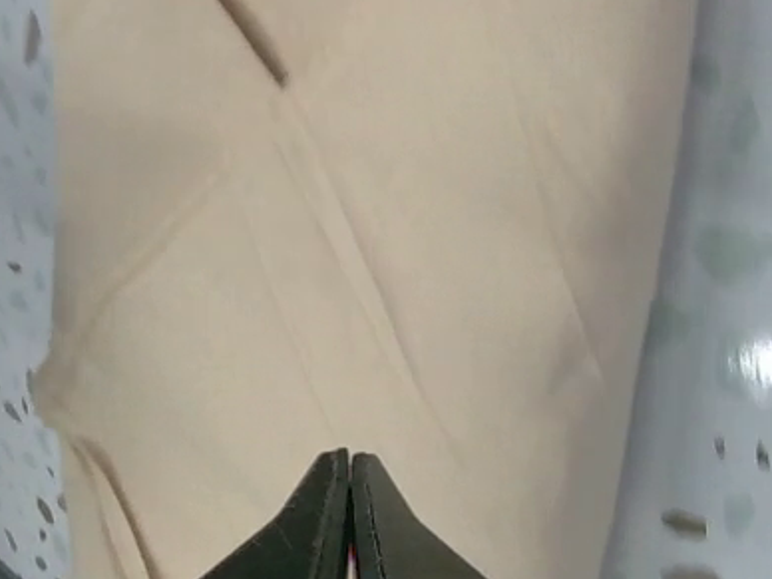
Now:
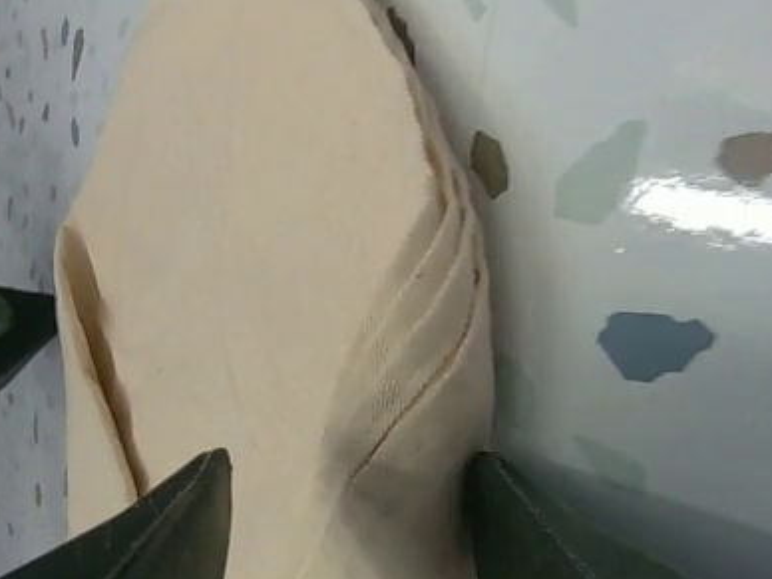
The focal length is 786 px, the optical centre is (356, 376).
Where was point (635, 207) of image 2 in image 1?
out of view
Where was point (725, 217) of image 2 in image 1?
out of view
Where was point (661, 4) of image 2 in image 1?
out of view
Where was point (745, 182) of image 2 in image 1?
out of view
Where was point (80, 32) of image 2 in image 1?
out of view
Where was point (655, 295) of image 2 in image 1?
out of view
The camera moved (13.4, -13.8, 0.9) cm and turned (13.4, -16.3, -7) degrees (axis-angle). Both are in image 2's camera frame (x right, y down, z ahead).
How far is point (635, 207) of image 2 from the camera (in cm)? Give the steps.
Same point in image 1: out of view, so can't triangulate
Estimated depth ~ 12.1 cm
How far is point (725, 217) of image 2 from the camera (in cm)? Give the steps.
Same point in image 1: out of view, so can't triangulate
Estimated depth ~ 10.9 cm
